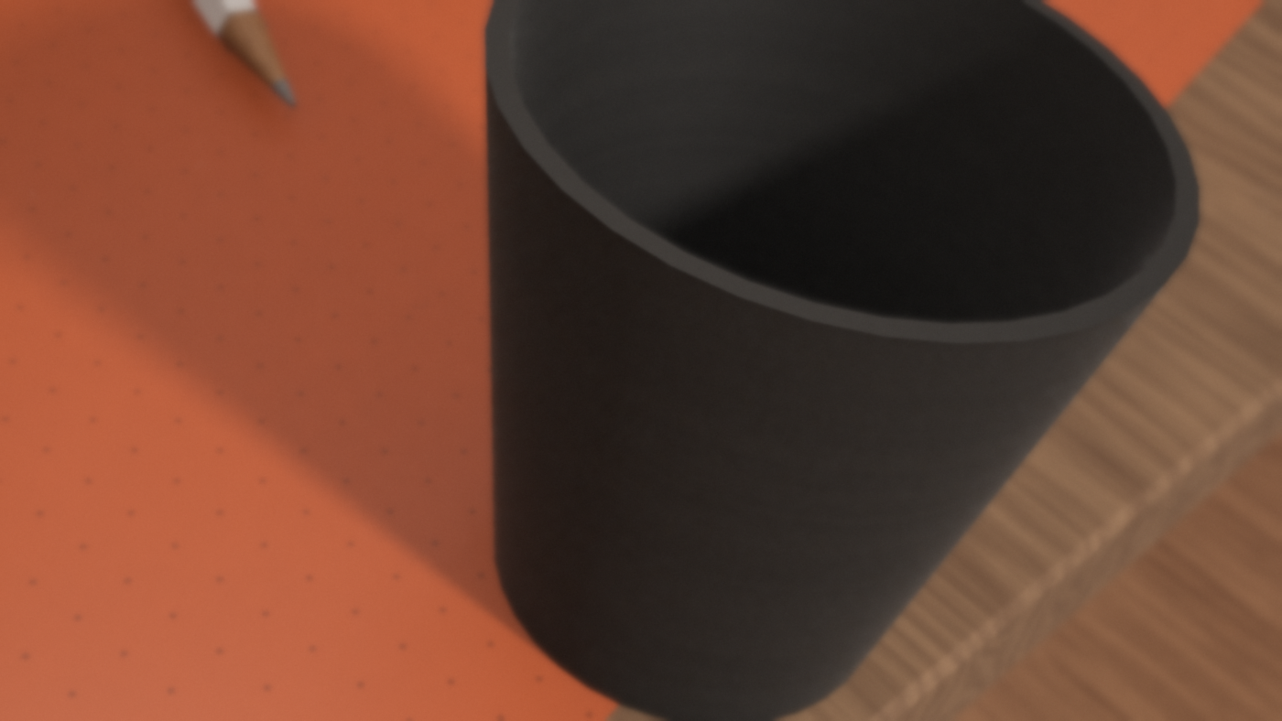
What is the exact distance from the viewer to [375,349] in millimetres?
274

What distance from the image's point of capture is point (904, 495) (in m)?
0.189

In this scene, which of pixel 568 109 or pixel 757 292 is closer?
pixel 757 292

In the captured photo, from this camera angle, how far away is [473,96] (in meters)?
0.332

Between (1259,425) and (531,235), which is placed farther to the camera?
(1259,425)

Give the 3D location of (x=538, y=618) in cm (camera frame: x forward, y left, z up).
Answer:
(23.1, 1.4, -3.6)

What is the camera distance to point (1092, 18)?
0.409 meters

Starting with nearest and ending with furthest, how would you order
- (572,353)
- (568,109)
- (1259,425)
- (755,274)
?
(572,353) → (568,109) → (755,274) → (1259,425)

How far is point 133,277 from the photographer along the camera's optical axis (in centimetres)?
27.5

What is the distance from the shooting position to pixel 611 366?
0.182 meters

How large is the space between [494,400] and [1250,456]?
0.189m

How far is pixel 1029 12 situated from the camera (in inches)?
8.71

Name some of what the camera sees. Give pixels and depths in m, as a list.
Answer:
- cup [755, 417]: 0.177 m

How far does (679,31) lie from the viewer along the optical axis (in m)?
0.230

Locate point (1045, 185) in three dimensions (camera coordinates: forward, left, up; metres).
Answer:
(0.224, -0.055, 0.024)

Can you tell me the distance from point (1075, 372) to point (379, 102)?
0.593 feet

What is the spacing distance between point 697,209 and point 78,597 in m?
0.104

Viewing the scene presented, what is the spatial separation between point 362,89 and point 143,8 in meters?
0.048
